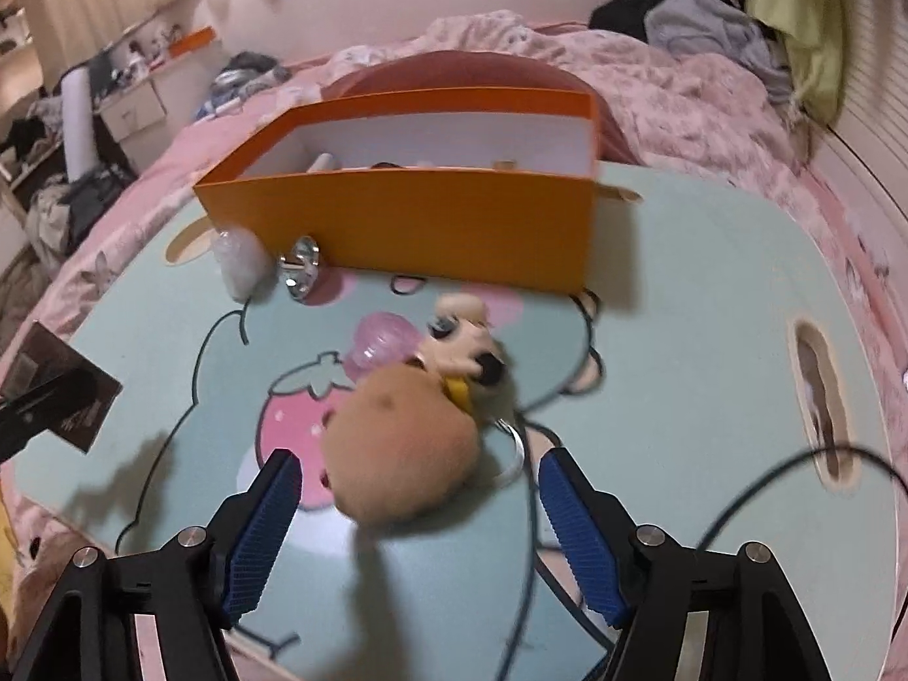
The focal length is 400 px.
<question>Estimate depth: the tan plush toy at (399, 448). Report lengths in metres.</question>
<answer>0.121</answer>
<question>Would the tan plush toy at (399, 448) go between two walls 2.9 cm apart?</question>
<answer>No.</answer>
